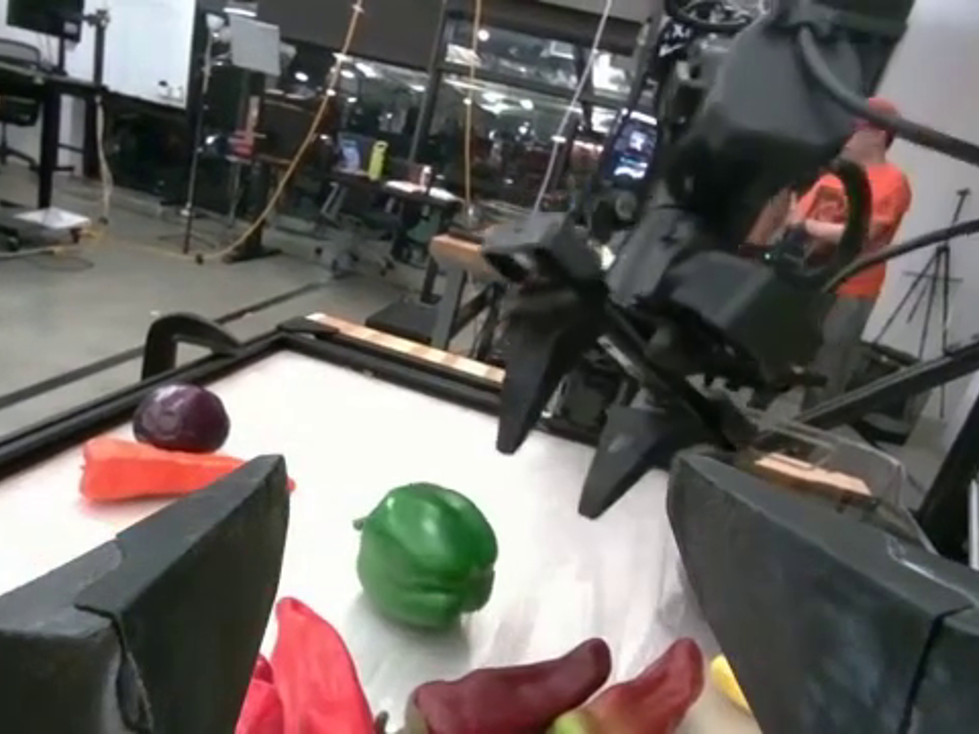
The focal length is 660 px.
Operator: Tap the pepper @ x=427, y=551 on its right side, camera view. Does the pepper @ x=427, y=551 end up farther or closer, relative to the carrot?
Robot: closer
Operator: Turn the photo upside down with a half-turn. Is the pepper @ x=427, y=551 then to the left or right of the carrot?
Robot: left
